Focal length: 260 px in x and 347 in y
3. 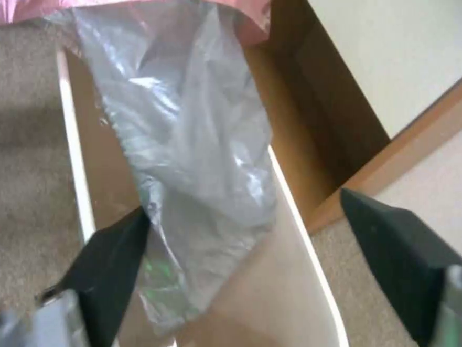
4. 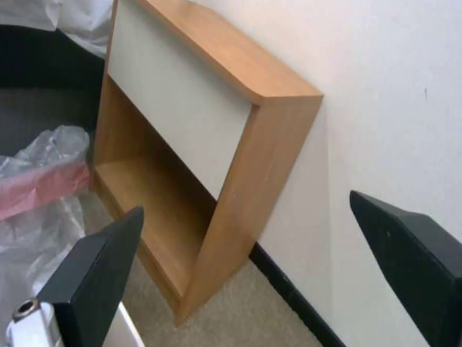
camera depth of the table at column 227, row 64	0.412 metres
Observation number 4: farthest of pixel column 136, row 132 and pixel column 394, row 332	pixel column 136, row 132
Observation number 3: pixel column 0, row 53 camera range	0.462 metres
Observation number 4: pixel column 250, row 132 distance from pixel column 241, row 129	0.015 metres
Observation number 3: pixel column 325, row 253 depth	0.616 metres
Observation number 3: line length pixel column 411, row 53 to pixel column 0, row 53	0.655 metres
